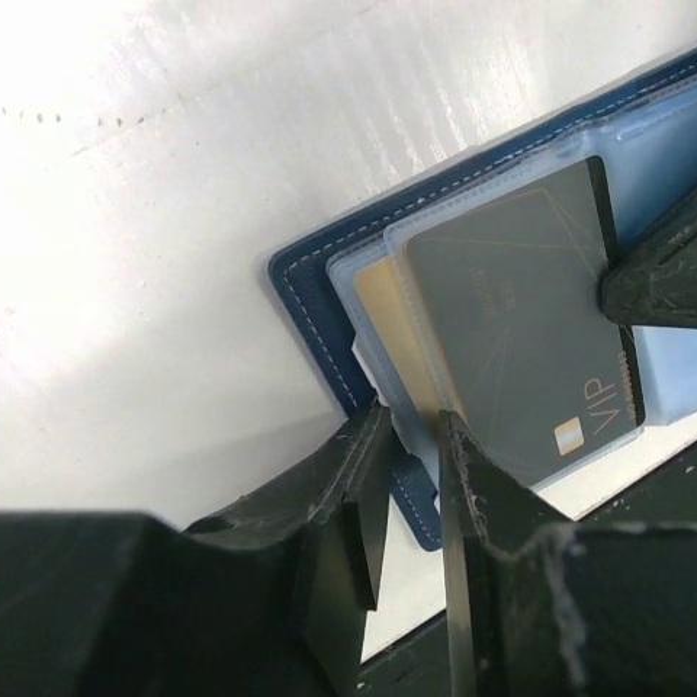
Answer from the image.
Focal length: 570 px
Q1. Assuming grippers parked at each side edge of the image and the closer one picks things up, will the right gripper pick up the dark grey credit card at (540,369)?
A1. Yes.

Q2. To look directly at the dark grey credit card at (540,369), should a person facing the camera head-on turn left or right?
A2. Left.

